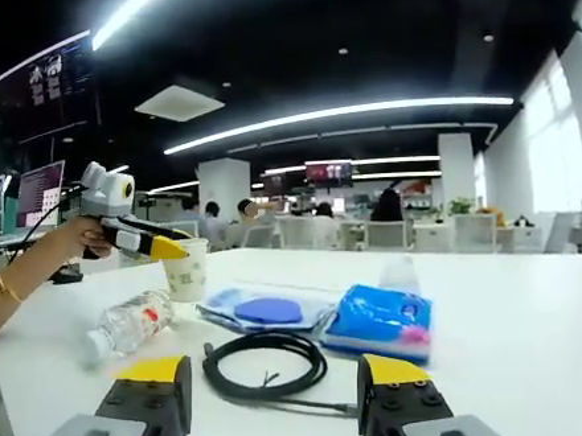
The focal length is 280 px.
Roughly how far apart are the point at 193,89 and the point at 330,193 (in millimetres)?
2283

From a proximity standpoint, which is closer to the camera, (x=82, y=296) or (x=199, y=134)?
(x=82, y=296)

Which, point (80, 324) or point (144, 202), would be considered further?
point (144, 202)

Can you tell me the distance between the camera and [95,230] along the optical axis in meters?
0.33

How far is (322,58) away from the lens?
9.755 feet

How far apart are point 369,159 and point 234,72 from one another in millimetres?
3072

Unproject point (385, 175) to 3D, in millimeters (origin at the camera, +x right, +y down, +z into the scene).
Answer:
(1820, -833, 5141)

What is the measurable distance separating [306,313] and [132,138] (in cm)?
546.4

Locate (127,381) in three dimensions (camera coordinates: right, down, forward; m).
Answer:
(-0.060, 0.061, 0.078)

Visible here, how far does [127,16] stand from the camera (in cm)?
153.8

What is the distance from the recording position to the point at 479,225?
2.50 meters

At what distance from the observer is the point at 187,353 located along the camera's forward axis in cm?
30.1

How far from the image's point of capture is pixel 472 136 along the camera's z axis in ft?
14.04

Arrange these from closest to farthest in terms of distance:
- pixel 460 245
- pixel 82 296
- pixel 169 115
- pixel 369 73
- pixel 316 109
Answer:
pixel 82 296 → pixel 460 245 → pixel 369 73 → pixel 169 115 → pixel 316 109

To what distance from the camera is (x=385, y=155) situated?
16.740 feet

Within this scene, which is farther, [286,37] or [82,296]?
[286,37]

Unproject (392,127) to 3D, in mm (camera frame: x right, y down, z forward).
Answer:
(1855, -1655, 4699)

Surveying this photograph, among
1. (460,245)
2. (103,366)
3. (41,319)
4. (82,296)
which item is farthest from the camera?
(460,245)

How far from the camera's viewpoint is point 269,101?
3.99 meters

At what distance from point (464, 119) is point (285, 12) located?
11.973 feet

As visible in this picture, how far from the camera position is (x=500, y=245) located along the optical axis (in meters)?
2.39

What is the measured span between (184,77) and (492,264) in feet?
12.06

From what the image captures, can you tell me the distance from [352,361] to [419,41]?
10.989ft
